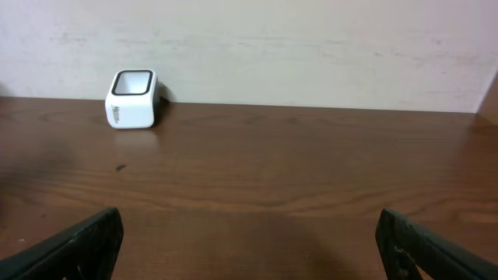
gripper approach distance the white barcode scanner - 389 millimetres
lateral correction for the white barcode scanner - Left
